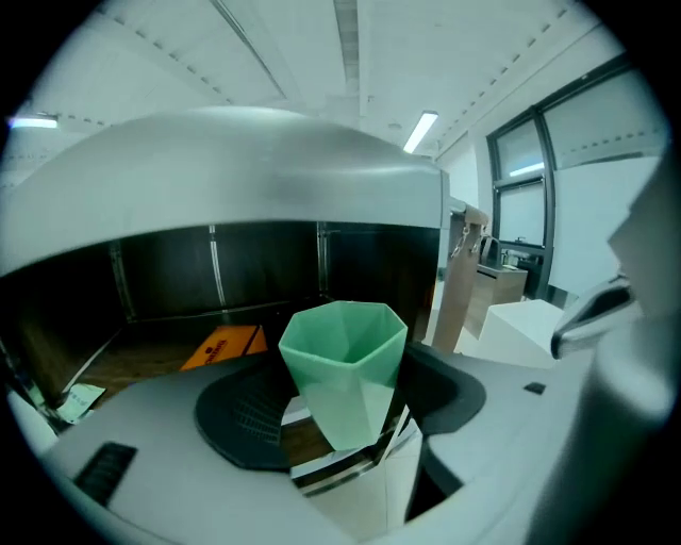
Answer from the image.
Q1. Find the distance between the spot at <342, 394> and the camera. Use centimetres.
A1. about 6.2 centimetres

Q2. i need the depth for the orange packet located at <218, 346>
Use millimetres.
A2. about 176 millimetres

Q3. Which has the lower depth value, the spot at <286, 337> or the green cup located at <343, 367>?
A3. the green cup located at <343, 367>

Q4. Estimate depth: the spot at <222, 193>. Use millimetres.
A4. about 73 millimetres

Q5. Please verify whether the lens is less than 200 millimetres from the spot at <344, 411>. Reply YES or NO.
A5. YES

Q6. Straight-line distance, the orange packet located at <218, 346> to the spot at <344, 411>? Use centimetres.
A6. about 20.4 centimetres

